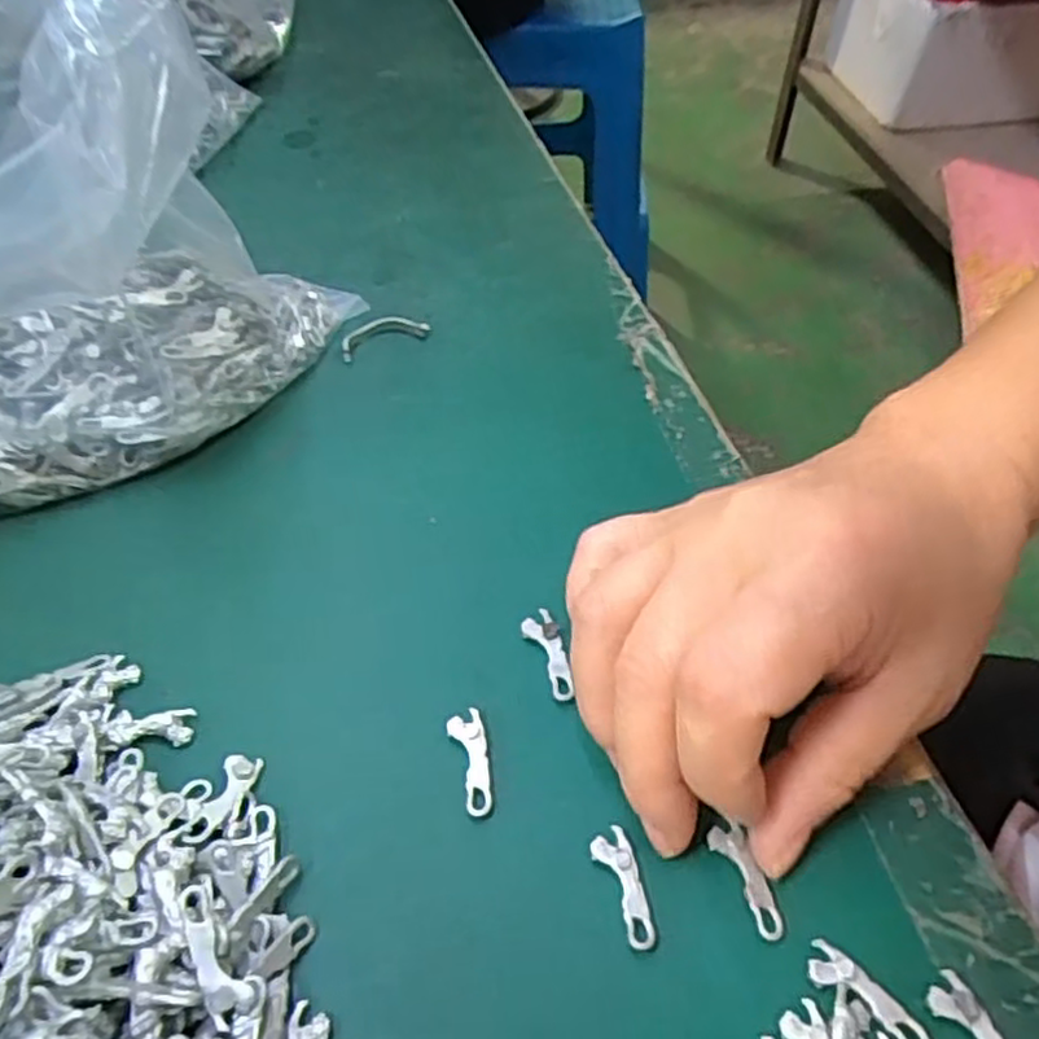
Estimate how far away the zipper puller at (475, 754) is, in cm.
22.8
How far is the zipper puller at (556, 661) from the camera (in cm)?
24.9
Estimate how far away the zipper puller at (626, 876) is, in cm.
20.8
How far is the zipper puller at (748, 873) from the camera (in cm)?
20.9
